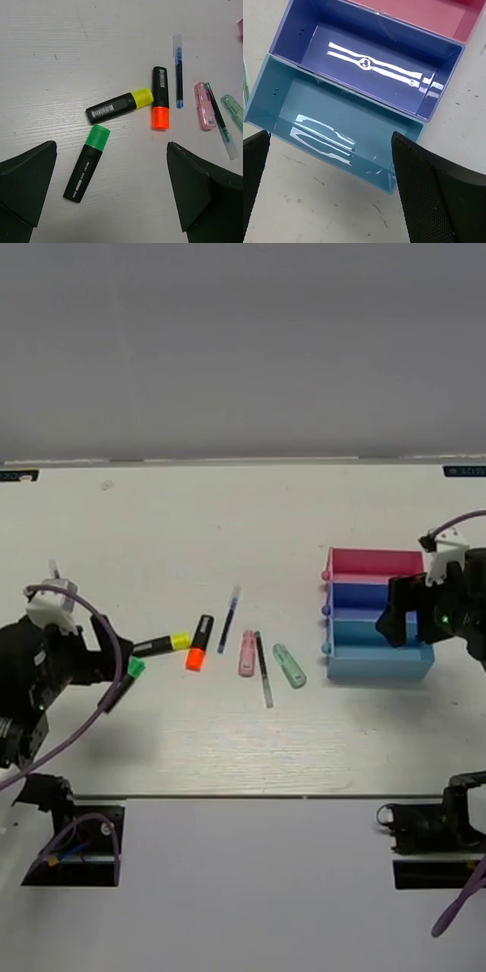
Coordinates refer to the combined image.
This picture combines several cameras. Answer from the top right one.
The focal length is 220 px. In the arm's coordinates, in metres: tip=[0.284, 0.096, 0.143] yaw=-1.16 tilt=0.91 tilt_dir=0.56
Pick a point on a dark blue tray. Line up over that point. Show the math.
Dark blue tray: pixel (372, 41)
Going straight down, the gripper lands at: (352, 126)
Gap right in the image: about 0.025 m
Gap up in the image: about 0.104 m
Image right, in the arm's axes = (cos(yaw), sin(yaw)) = (cos(-1.16), sin(-1.16)) = (0.399, -0.917)
Image up, in the arm's axes = (-sin(yaw), cos(yaw)) = (0.917, 0.399)
Move = gap right * image right + gap up * image up = 0.025 * (0.399, -0.917) + 0.104 * (0.917, 0.399) = (0.105, 0.019) m
New position = tip + move = (0.284, 0.096) + (0.105, 0.019) = (0.389, 0.115) m
Length of the move = sqrt(0.105^2 + 0.019^2) = 0.107 m
Lined up before moving (within 0.02 m)? 0.107 >= 0.02, so no
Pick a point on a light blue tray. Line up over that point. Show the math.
Light blue tray: pixel (327, 114)
Going straight down, the gripper lands at: (352, 126)
Gap right in the image: about -0.032 m
Gap up in the image: about 0.014 m
Image right, in the arm's axes = (cos(yaw), sin(yaw)) = (cos(-1.16), sin(-1.16)) = (0.399, -0.917)
Image up, in the arm's axes = (-sin(yaw), cos(yaw)) = (0.917, 0.399)
Move = gap right * image right + gap up * image up = -0.032 * (0.399, -0.917) + 0.014 * (0.917, 0.399) = (0.000, 0.035) m
New position = tip + move = (0.284, 0.096) + (0.000, 0.035) = (0.284, 0.131) m
Length of the move = sqrt(0.000^2 + 0.035^2) = 0.035 m
Lined up before moving (within 0.02 m)? 0.035 >= 0.02, so no
